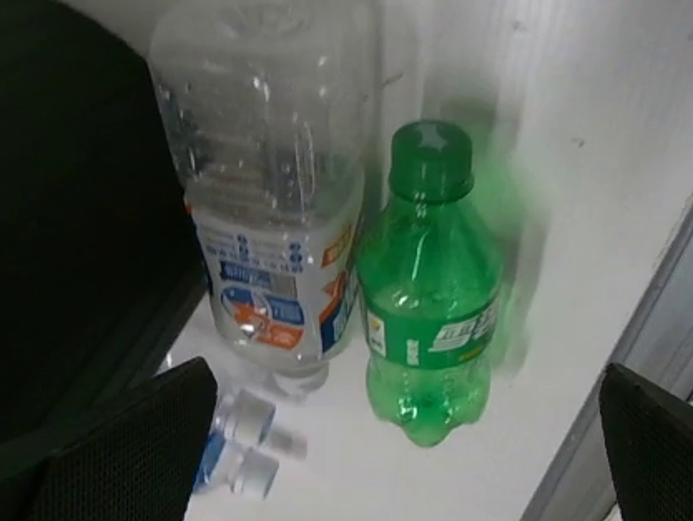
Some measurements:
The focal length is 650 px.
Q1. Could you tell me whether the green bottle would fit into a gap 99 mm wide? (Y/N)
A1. Y

